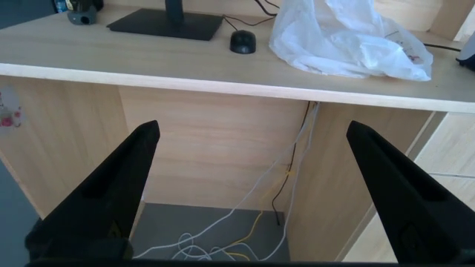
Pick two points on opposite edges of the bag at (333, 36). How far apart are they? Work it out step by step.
Actual span ~ 27.7 cm
Endpoints: (271, 34), (420, 41)
Span in pixels = sqrt((420 - 271)**2 + (41 - 34)**2) = 149 px
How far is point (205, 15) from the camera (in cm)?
62.4
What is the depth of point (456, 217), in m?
0.071
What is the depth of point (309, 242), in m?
0.873
